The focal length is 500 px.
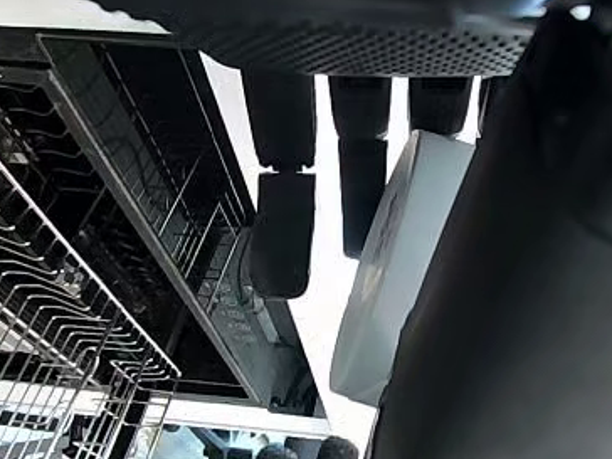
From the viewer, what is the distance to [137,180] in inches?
13.88

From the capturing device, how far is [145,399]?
71.6 centimetres

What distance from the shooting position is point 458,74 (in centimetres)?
8.6

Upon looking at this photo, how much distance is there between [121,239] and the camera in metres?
0.447

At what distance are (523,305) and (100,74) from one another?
29.0cm

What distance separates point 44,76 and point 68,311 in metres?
0.328

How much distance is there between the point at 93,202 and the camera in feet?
1.374

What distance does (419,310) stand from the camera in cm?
6.4

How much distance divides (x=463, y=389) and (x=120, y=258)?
1.495ft

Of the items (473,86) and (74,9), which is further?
(74,9)

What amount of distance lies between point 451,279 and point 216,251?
1.224ft

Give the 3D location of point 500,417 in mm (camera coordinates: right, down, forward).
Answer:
(20, 20, 50)

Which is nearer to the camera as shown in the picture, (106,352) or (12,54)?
(12,54)

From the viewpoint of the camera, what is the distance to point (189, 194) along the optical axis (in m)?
0.362

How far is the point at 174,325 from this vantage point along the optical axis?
57.6 centimetres

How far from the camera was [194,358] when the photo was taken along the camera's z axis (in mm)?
644

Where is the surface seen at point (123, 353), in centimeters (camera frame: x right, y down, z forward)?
(-20.9, 14.6, 64.1)

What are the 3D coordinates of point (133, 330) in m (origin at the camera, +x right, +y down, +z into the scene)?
(-0.184, 0.110, 0.596)

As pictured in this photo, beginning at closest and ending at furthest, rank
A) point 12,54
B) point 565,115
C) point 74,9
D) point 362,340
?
1. point 565,115
2. point 362,340
3. point 74,9
4. point 12,54

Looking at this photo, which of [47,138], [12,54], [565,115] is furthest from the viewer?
[47,138]

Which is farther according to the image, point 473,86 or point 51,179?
point 51,179

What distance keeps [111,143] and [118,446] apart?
48.3 centimetres
